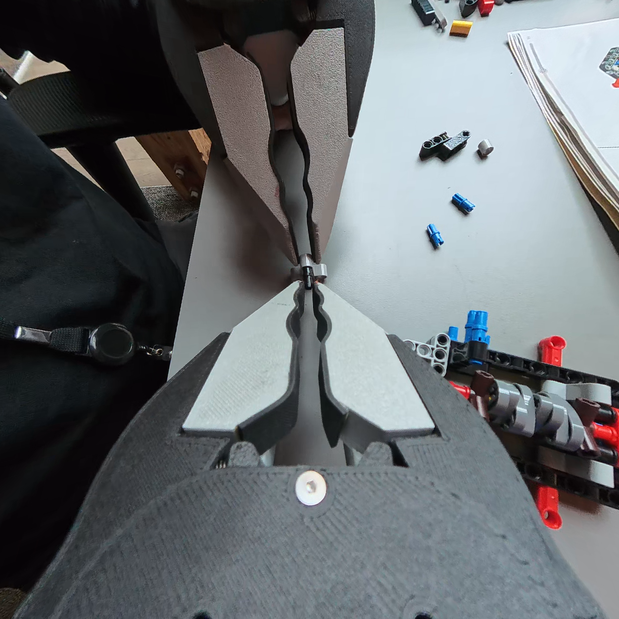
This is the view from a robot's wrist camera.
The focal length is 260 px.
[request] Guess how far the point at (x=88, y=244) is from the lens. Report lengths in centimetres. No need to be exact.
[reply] Maybe 19 cm.
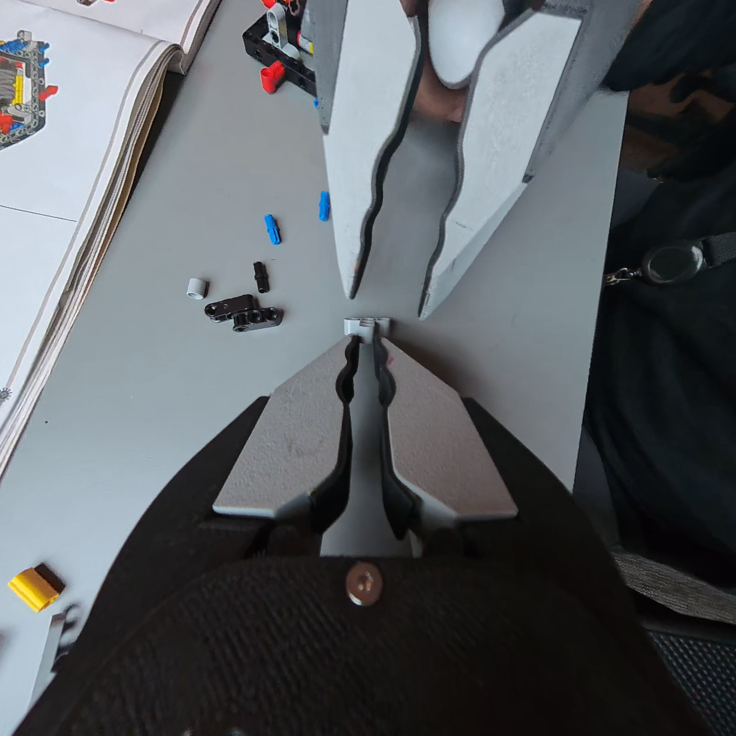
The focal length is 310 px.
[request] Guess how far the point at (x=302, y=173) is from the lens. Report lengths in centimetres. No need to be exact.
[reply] Maybe 18 cm.
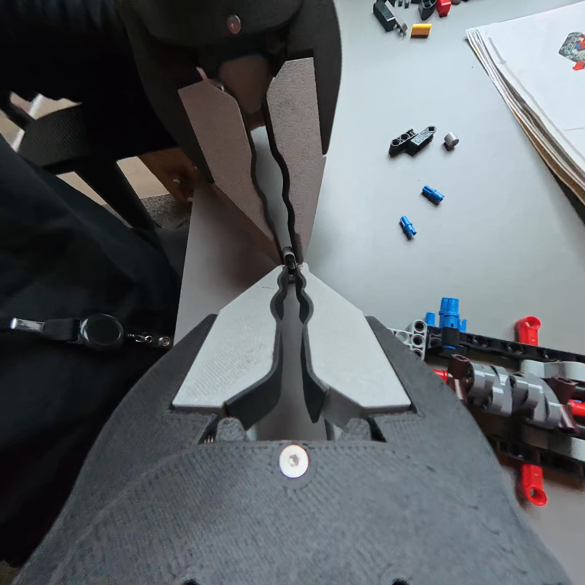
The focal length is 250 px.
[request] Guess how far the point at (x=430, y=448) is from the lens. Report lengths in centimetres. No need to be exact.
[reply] Maybe 6 cm.
